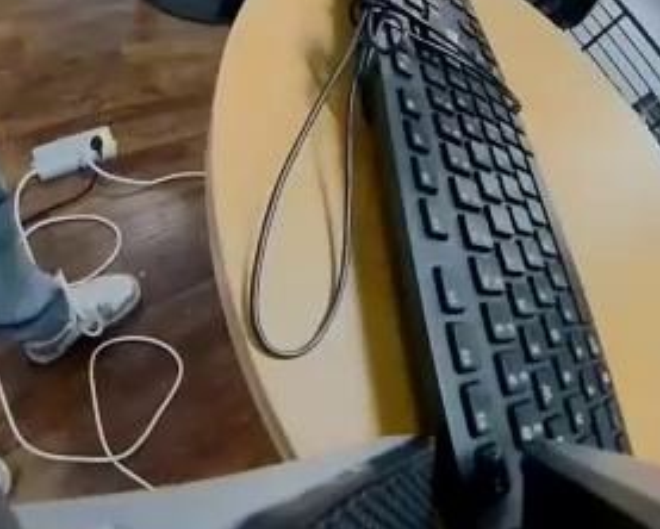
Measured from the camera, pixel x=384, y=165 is 0.145 meters away.
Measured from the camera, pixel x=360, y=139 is 0.173 meters away.
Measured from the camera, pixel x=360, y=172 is 0.164 meters away.
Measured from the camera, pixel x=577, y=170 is 0.271 meters away.
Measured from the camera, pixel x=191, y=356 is 0.880 meters away.
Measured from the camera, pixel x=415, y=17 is 0.192 meters away.
